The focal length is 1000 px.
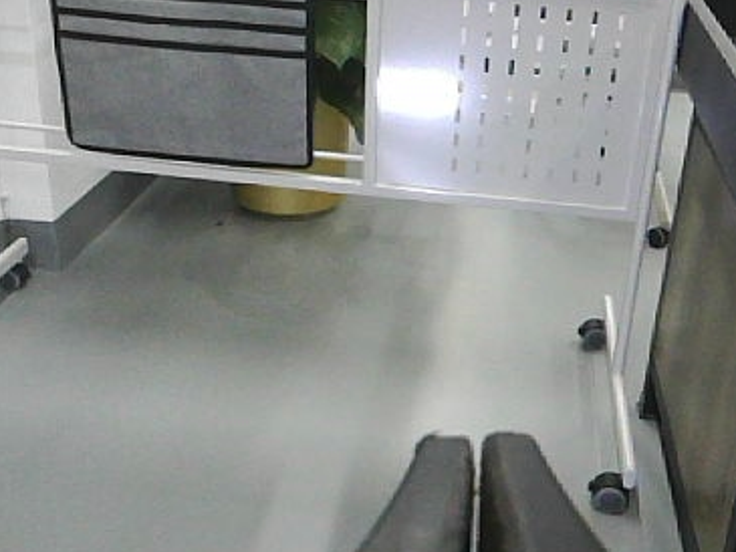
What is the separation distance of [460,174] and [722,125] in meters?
0.567

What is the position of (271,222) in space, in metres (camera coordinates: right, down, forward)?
(-0.241, -0.133, 2.531)

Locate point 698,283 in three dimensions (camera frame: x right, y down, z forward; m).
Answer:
(0.475, 0.011, 1.400)

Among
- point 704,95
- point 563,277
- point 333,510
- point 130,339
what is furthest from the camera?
point 563,277

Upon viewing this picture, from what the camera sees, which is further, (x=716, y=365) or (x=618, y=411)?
(x=618, y=411)

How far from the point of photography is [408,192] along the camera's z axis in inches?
65.13

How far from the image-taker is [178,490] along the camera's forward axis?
5.249 ft

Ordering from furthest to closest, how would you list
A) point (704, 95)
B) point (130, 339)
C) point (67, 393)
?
point (130, 339)
point (67, 393)
point (704, 95)

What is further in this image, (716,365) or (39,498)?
(39,498)

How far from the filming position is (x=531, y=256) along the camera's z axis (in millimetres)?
2398

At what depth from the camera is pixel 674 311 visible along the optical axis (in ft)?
5.098

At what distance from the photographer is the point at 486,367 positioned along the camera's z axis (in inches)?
76.10

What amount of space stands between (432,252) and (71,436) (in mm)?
988

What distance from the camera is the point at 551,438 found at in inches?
67.93

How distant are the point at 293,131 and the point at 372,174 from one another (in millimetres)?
144

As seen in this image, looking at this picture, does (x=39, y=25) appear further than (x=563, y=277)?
No

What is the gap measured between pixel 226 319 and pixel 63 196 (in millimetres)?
468

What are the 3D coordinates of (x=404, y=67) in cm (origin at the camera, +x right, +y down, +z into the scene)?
(5.6, -32.8, 156.4)

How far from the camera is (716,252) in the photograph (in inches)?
51.33

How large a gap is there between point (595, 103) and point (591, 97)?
1.2cm

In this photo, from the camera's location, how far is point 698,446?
1323mm

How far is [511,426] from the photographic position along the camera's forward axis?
1762mm

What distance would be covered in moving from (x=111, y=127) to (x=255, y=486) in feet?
2.062
